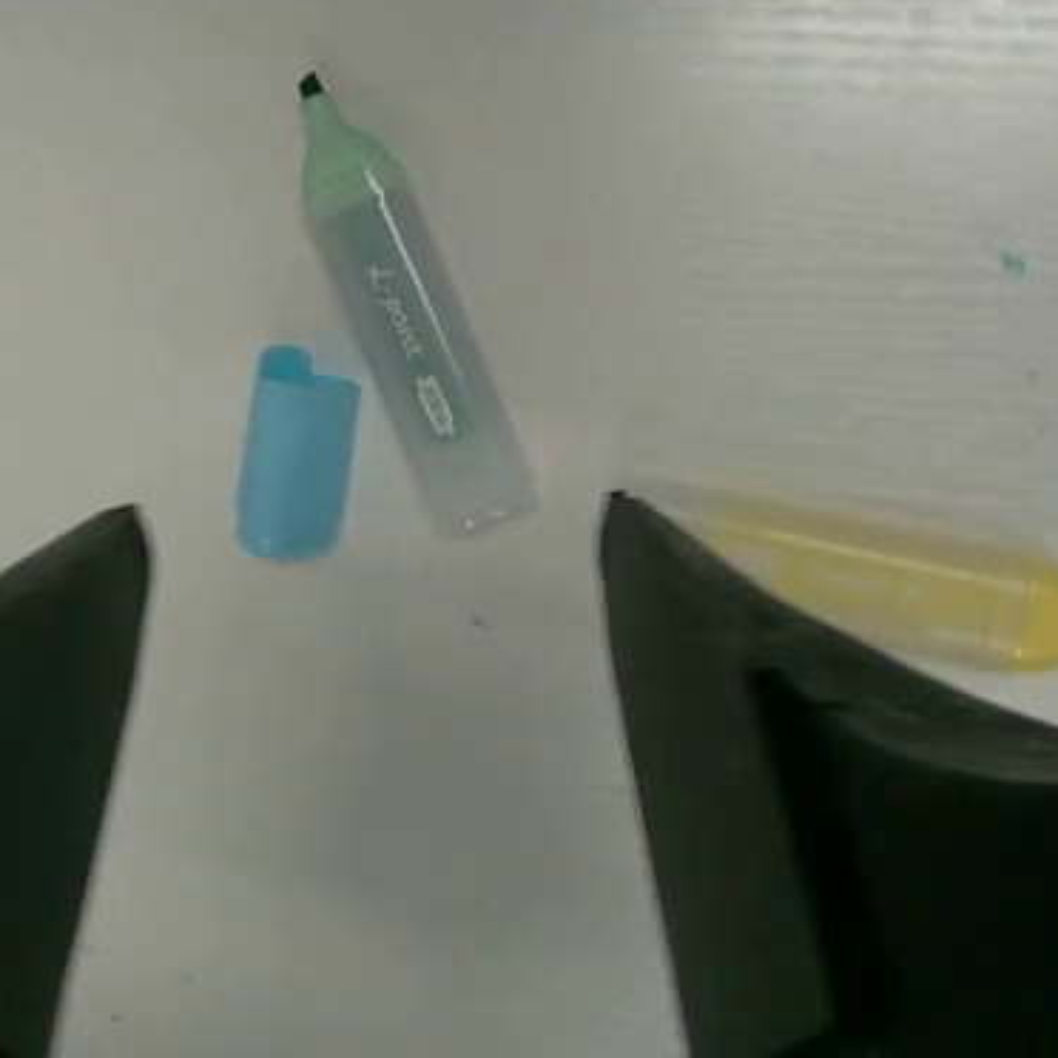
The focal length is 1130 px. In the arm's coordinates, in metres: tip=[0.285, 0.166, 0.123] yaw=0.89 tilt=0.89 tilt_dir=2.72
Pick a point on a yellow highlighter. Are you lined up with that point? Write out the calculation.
Yellow highlighter: pixel (959, 601)
Going straight down, the gripper lands at: (523, 462)
Error right in the picture ≈ 0.085 m
Error up in the picture ≈ -0.025 m
Picture right, in the arm's axes = (cos(yaw), sin(yaw)) = (cos(0.89), sin(0.89)) = (0.629, 0.777)
Picture up, in the arm's axes = (-sin(yaw), cos(yaw)) = (-0.777, 0.629)
Move = error right × picture right + error up × picture up = 0.085 × (0.629, 0.777) + (-0.025) × (-0.777, 0.629) = (0.073, 0.050) m
Target = tip + move = (0.285, 0.166) + (0.073, 0.050) = (0.358, 0.216) m
Length of the move = √(0.073² + 0.050²) = 0.088 m
Lined up (within 0.02 m)? 0.088 ≥ 0.02, so no
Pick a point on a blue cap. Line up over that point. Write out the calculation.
Blue cap: pixel (302, 410)
Going straight down, the gripper lands at: (523, 462)
Error right in the picture ≈ -0.045 m
Error up in the picture ≈ 0.011 m
Picture right, in the arm's axes = (cos(yaw), sin(yaw)) = (cos(0.89), sin(0.89)) = (0.629, 0.777)
Picture up, in the arm's axes = (-sin(yaw), cos(yaw)) = (-0.777, 0.629)
Move = error right × picture right + error up × picture up = -0.045 × (0.629, 0.777) + 0.011 × (-0.777, 0.629) = (-0.037, -0.028) m
Target = tip + move = (0.285, 0.166) + (-0.037, -0.028) = (0.248, 0.138) m
Length of the move = √((-0.037)² + (-0.028)²) = 0.046 m
Lined up already (within 0.02 m)? 0.046 ≥ 0.02, so no
